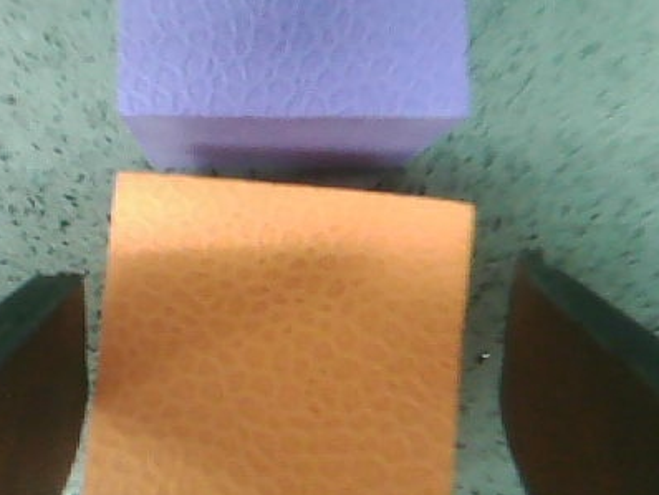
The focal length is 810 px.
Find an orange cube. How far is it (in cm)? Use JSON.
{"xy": [275, 419], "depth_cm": 12.9}
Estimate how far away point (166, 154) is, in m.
0.176
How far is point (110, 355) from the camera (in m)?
0.130
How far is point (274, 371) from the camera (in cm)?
13.0
